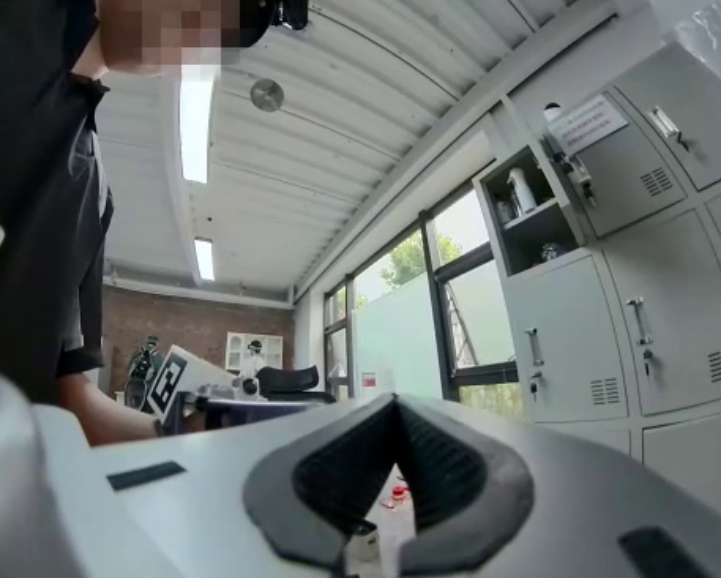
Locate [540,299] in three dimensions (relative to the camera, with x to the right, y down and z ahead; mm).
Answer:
(502, 33, 553)

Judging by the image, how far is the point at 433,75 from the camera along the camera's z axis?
1207 millimetres

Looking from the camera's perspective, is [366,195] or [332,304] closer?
[366,195]

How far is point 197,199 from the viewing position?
231.1 cm

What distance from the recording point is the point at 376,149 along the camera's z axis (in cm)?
184.9

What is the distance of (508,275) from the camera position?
66.0 centimetres

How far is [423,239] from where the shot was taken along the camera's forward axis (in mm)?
2083

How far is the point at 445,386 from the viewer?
64.74 inches

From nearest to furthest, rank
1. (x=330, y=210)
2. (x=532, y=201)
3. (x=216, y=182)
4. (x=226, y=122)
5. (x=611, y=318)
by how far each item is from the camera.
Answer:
(x=611, y=318) < (x=532, y=201) < (x=226, y=122) < (x=216, y=182) < (x=330, y=210)

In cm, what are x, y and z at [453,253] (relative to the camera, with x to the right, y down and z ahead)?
(77.2, -29.8, 187.4)

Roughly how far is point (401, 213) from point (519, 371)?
6.258 feet

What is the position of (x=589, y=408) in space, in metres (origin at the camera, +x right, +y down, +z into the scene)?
(0.544, 0.307, 0.389)

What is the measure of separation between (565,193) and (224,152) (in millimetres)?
2357

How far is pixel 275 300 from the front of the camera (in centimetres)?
462.1

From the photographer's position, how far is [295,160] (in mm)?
1951

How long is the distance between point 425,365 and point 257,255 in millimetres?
2833

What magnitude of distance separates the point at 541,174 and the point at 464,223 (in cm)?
112.3

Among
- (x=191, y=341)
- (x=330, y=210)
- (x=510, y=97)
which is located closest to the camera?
(x=510, y=97)

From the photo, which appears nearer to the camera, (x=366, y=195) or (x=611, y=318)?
(x=611, y=318)

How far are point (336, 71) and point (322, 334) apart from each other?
357.7cm

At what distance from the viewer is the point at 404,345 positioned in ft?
7.464

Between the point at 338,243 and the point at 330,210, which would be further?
the point at 338,243

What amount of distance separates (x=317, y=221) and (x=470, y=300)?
197.6cm
